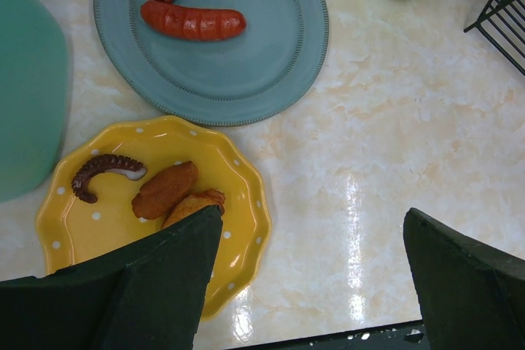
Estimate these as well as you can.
Prompt: in the frame, does the yellow plate @ (84, 230) sit left or right of the blue-grey plate @ (225, 83)?
1) left
2) right
Response: 1) left

Prompt: Can you tell me whether the red sausage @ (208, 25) is more than 4.6 inches from the gripper's fingertips in a straight line?
1) No
2) Yes
Response: 2) Yes

Prompt: with the red sausage as reference, is the yellow plate @ (84, 230) up or down in the image
1) down
2) up
Response: 1) down

